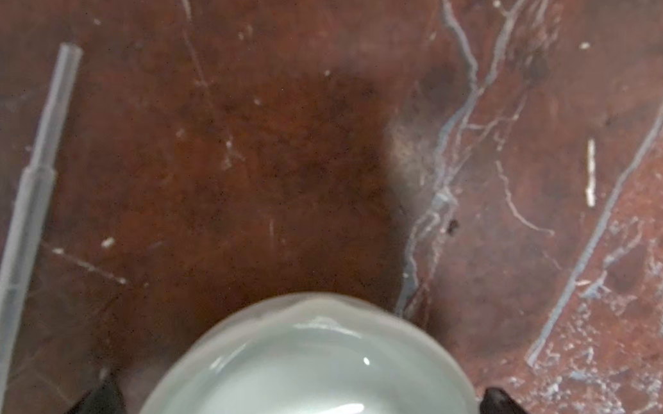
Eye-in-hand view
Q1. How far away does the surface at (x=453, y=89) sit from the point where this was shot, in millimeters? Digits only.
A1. 82

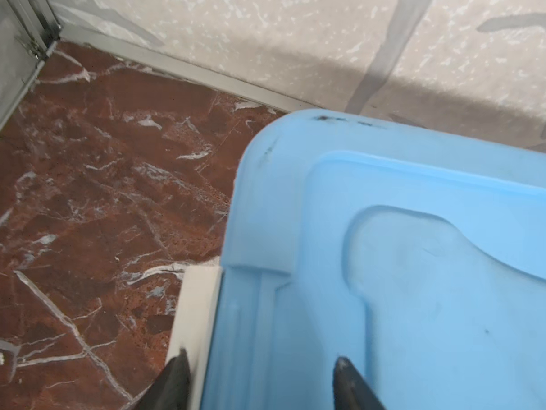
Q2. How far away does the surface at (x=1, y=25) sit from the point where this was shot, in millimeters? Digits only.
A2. 323

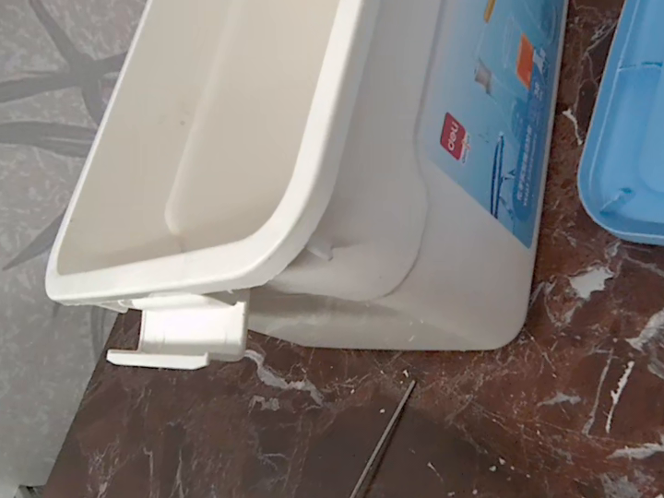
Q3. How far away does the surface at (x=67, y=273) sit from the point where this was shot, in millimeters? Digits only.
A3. 355

